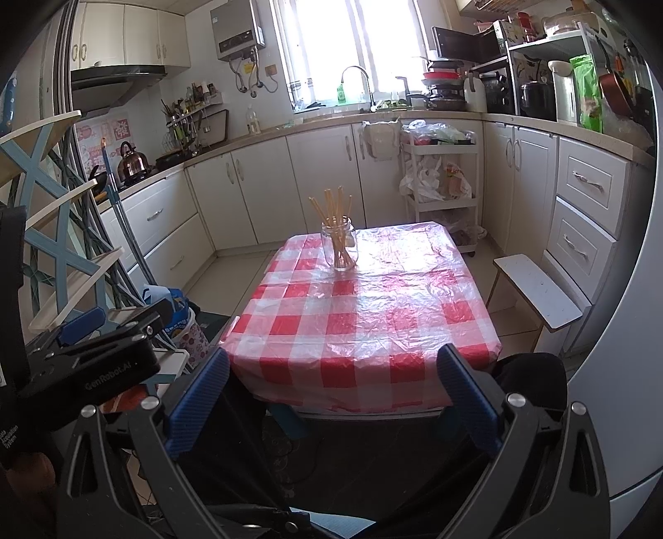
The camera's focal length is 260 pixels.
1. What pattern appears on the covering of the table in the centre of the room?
Red and white checks
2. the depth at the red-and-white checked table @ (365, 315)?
48.0cm
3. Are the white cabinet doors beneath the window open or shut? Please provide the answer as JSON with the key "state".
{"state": "shut"}
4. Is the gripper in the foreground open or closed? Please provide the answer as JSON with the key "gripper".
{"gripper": "open"}
